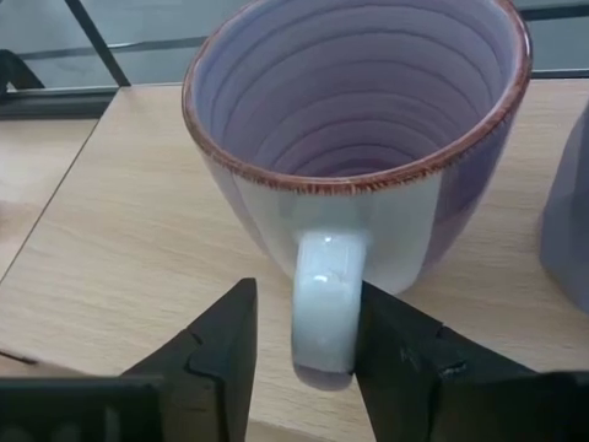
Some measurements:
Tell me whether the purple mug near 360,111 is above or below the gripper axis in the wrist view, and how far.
up: 4.3 cm
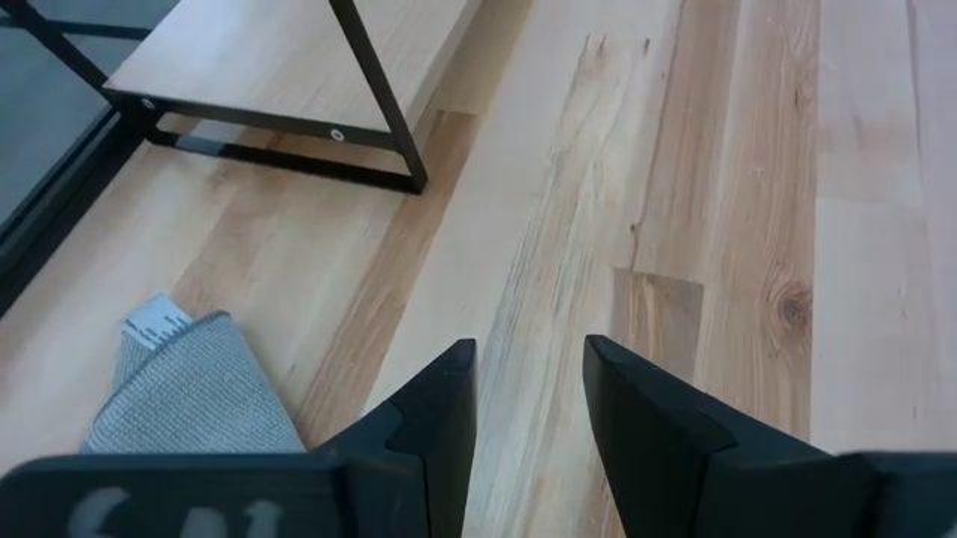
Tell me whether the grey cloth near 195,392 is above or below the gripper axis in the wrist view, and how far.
down: 5.6 cm
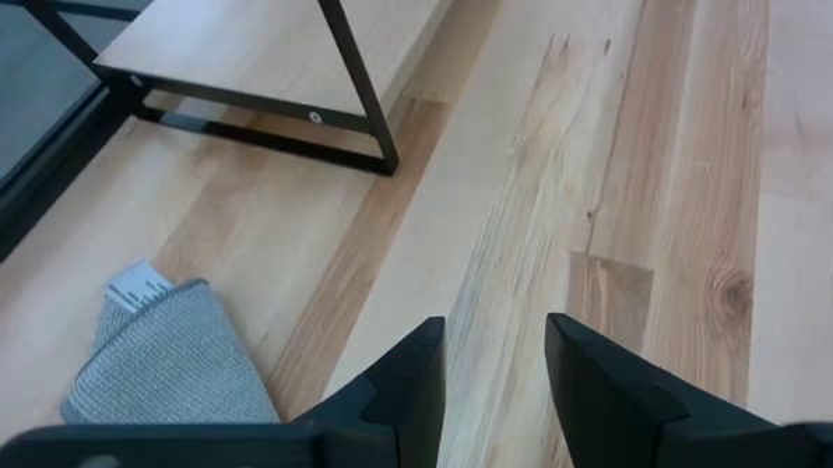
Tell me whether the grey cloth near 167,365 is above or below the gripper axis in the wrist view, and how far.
down: 5.3 cm
